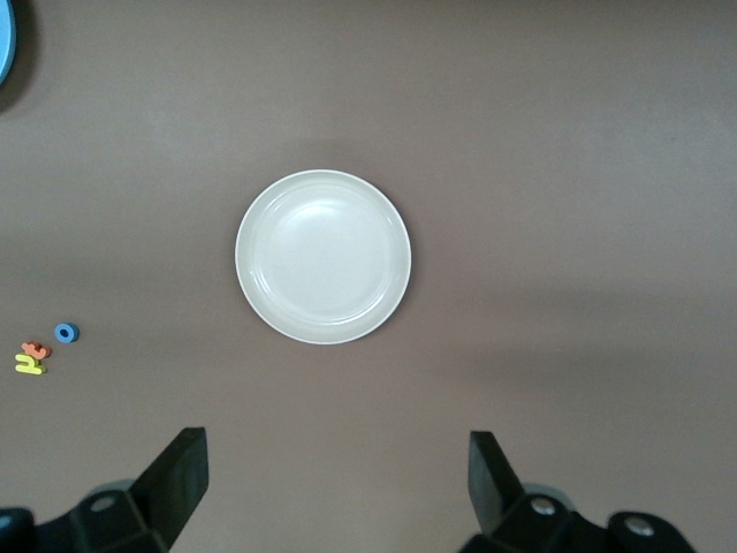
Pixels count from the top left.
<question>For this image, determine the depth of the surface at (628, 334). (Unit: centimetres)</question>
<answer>Approx. 52.3 centimetres</answer>
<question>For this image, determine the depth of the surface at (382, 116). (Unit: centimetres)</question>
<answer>Approx. 49.3 centimetres</answer>
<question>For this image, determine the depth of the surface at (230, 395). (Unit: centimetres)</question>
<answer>Approx. 56.6 centimetres</answer>
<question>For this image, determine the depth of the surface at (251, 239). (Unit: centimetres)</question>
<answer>Approx. 51.0 centimetres</answer>
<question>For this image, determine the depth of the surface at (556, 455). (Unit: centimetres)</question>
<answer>Approx. 55.6 centimetres</answer>
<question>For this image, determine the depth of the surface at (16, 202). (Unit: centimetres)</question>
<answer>Approx. 53.3 centimetres</answer>
